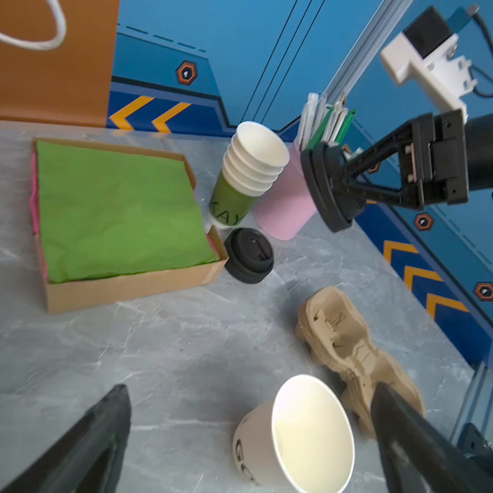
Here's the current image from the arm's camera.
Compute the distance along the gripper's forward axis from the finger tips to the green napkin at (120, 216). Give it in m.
around 0.264 m
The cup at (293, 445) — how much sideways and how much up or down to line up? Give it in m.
right: 0.044 m, then down: 0.238 m
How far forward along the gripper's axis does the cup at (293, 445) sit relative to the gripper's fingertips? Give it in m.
around 0.115 m
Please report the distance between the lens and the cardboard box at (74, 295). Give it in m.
around 0.287 m
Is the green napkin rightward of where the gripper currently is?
no
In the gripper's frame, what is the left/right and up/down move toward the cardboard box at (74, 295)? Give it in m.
left: 0.185 m, then down: 0.087 m
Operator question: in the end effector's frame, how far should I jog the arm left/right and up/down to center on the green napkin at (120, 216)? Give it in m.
left: 0.168 m, then down: 0.044 m
